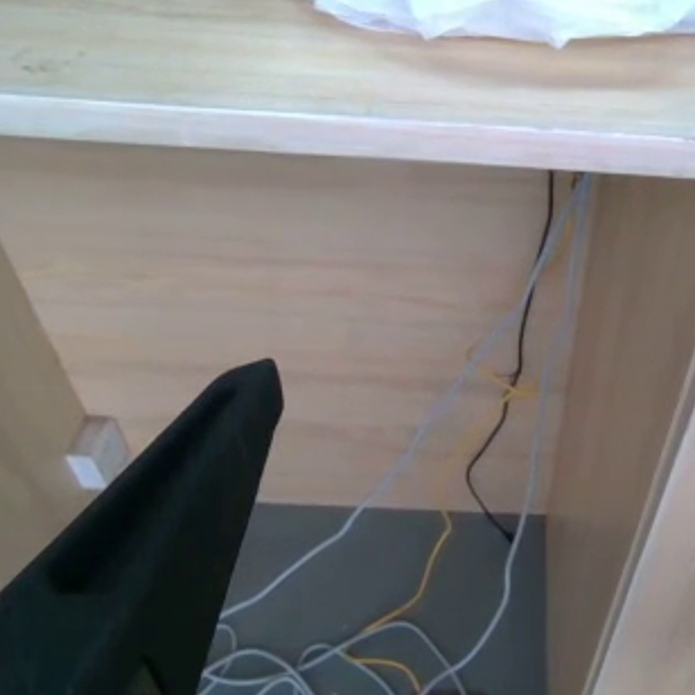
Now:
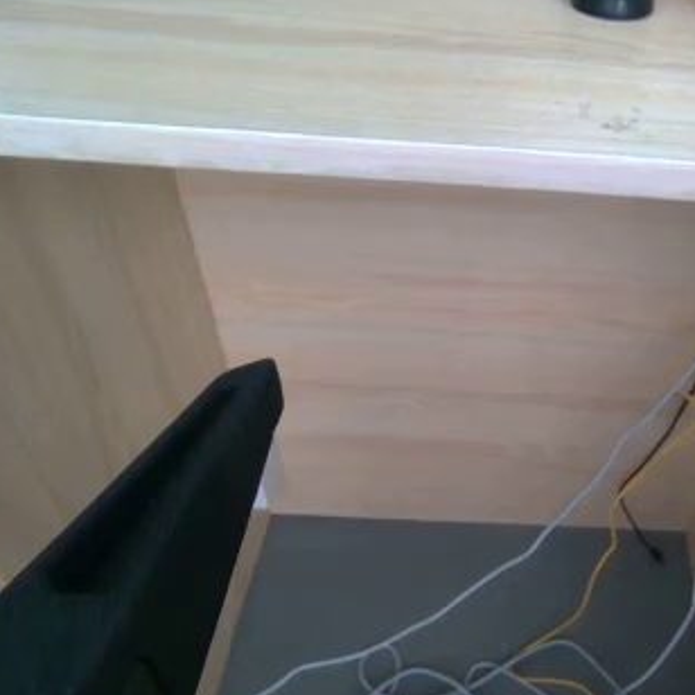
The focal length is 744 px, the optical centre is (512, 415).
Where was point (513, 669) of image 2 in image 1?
[347, 650]
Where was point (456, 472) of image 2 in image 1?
[303, 453]
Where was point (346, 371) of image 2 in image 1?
[170, 349]
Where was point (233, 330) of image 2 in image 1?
[50, 311]
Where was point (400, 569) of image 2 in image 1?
[247, 549]
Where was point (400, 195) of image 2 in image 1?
[181, 169]
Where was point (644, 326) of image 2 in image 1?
[453, 303]
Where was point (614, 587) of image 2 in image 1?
[461, 570]
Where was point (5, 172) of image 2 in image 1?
out of view
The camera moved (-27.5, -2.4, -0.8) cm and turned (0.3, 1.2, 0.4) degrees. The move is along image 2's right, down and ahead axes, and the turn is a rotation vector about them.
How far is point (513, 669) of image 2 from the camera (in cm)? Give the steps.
Same point in image 1: (347, 650)
Lens distortion: small
With the camera's turn undone = (347, 650) rotated by (-0.3, -1.2, -0.4) degrees = (332, 657)
Parallax in x = 332 − 513 = -181 px
Pixels from centre = 332 − 512 = -180 px
Depth = (focal length × move right − pixels from centre × move ahead) / parallax = (744 × (-27.5) − (-180) × (-0.8)) / (-181) = (-20460 − 144) / (-181) = -20604 / (-181) = 113.8 cm
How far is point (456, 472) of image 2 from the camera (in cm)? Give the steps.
Same point in image 1: (303, 453)
Lens distortion: small
With the camera's turn undone = (303, 453) rotated by (-0.3, -1.2, -0.4) degrees = (286, 459)
Parallax in x = 286 − 456 = -170 px
Pixels from centre = 286 − 512 = -226 px
Depth = (focal length × move right − pixels from centre × move ahead) / parallax = (744 × (-27.5) − (-226) × (-0.8)) / (-170) = (-20460 − 180.8) / (-170) = -20640.8 / (-170) = 121.4 cm
